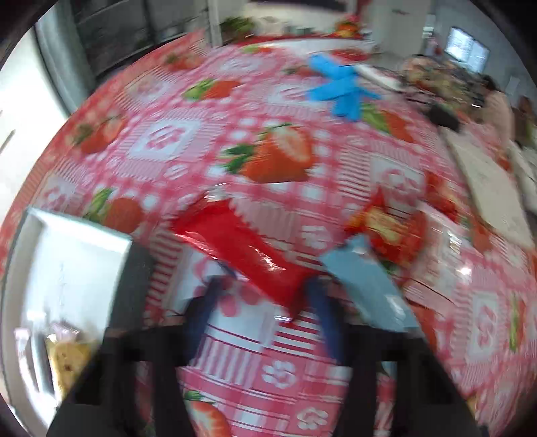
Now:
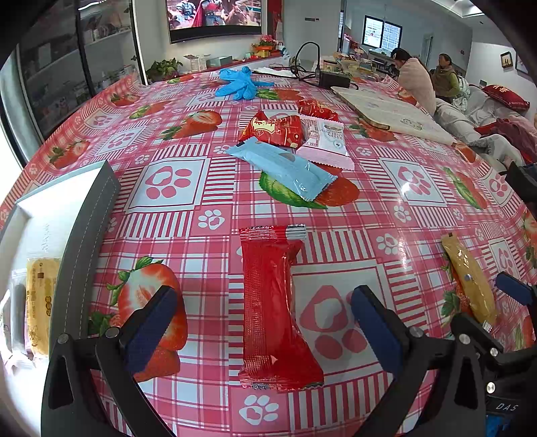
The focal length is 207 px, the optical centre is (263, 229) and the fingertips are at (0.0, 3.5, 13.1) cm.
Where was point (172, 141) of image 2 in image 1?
[239, 181]
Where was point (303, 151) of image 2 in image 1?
[414, 288]
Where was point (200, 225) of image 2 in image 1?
[264, 378]
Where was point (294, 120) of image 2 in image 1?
[418, 222]
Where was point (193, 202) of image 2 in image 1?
[261, 339]
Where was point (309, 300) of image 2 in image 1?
out of view
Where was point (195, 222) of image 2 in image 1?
[259, 371]
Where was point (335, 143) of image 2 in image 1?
[449, 282]
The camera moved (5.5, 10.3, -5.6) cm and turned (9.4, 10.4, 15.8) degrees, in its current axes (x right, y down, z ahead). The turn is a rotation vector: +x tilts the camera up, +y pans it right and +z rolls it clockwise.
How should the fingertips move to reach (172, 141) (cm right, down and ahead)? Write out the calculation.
In image 1: (239, 181)
Lens distortion: too large to triangulate
Estimated depth ≈ 21.1 cm
Right of the camera ≈ -10.8 cm
Down from the camera ≈ -10.4 cm
Offset = (right, down, depth) - fingertips = (-10.8, -10.4, 21.1) - (0.0, 3.5, 13.1) = (-10.8, -13.9, 8.0) cm
Would closing now pinch that exact spot? no
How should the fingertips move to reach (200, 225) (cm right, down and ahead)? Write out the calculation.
In image 1: (264, 378)
Lens distortion: too large to triangulate
Estimated depth ≈ 13.9 cm
Right of the camera ≈ -4.4 cm
Down from the camera ≈ -0.3 cm
Offset = (right, down, depth) - fingertips = (-4.4, -0.3, 13.9) - (0.0, 3.5, 13.1) = (-4.4, -3.8, 0.8) cm
Would closing now pinch that exact spot? no
